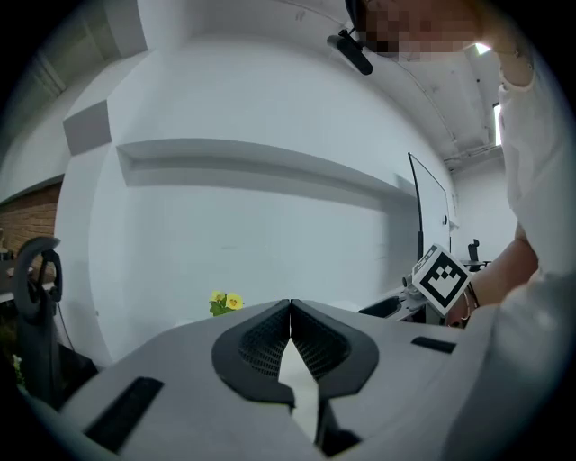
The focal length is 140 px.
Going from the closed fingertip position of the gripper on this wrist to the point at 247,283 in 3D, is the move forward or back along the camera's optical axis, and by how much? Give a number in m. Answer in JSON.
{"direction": "forward", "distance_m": 0.497}

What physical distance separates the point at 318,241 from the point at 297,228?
0.477ft

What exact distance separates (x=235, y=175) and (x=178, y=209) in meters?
0.32

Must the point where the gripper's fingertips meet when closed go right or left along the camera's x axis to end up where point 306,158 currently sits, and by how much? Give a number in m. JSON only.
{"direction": "right", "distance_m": 0.084}

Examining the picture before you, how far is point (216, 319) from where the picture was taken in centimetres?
7.0

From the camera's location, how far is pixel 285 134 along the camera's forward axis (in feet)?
1.84

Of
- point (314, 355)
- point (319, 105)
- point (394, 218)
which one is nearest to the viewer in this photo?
point (314, 355)

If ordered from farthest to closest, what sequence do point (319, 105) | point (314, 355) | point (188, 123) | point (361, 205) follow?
1. point (361, 205)
2. point (319, 105)
3. point (188, 123)
4. point (314, 355)

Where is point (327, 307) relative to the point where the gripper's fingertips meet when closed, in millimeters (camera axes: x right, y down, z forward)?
(22, 5, -17)

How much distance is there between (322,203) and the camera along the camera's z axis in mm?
778

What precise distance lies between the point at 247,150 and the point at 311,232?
1.737ft

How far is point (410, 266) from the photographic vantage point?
43.82 inches

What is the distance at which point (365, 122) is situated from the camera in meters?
0.81

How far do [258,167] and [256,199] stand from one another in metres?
0.18

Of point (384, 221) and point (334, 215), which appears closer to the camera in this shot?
point (334, 215)

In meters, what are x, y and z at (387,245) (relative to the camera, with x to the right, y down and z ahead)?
(0.817, 0.125, 0.968)

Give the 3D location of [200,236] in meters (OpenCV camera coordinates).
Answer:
(-0.400, 0.028, 0.556)

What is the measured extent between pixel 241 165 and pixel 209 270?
541mm

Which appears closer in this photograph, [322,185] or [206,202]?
[206,202]

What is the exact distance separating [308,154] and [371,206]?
0.65 metres

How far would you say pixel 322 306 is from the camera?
9.4 centimetres

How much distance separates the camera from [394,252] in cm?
100.3

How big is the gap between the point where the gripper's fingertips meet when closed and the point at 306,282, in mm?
649

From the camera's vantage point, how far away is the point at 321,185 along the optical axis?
2.582 feet

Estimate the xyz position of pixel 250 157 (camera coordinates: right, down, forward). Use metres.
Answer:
(-0.186, -0.363, 0.612)

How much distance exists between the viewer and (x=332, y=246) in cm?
78.0

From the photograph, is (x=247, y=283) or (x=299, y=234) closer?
(x=247, y=283)
